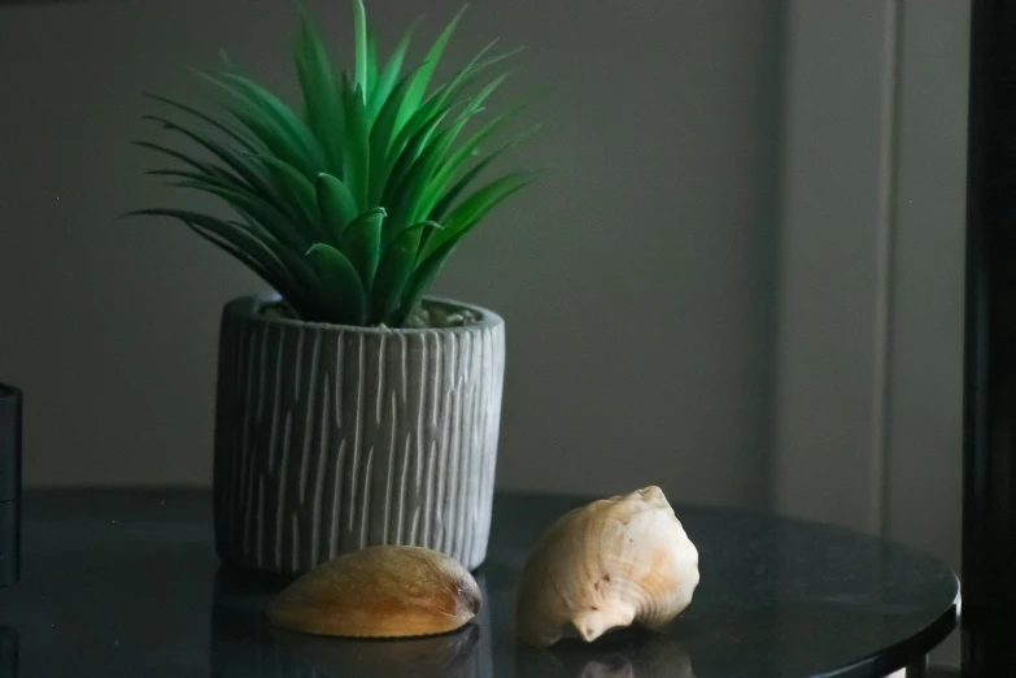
- 3 cm of clearance, enough for the green spiky leaf located at (396, 273)?
- Yes.
- From this photo, how wide is the textured ridged planter? A rough figure will do.
- Approximately 12 cm.
- Find the depth of the white seashell. A rough figure will do.
- About 84 cm from the camera.
